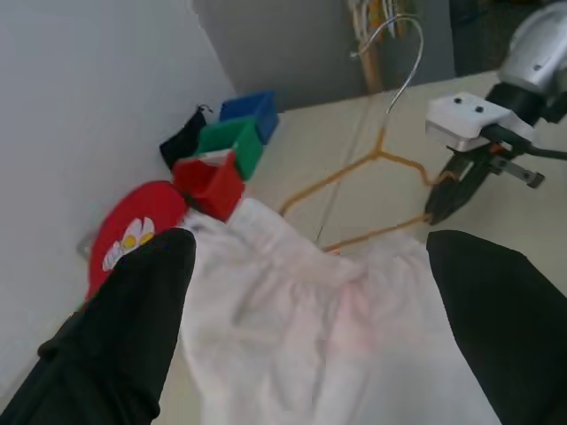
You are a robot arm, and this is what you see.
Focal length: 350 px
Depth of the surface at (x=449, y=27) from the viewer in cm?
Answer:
77.8 centimeters
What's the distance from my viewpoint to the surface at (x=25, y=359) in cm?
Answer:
53.0 centimeters
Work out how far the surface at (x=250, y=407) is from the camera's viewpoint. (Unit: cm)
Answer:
31.8 centimeters
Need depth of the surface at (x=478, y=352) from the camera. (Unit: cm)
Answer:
7.7 centimeters
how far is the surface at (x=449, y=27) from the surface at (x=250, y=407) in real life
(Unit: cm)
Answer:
85.4 centimeters
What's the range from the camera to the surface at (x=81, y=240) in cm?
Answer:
61.5 centimeters
